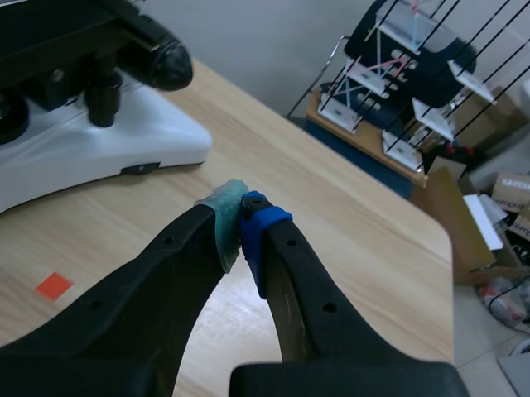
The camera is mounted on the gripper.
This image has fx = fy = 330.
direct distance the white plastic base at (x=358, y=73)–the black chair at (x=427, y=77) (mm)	325
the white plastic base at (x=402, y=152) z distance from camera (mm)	1216
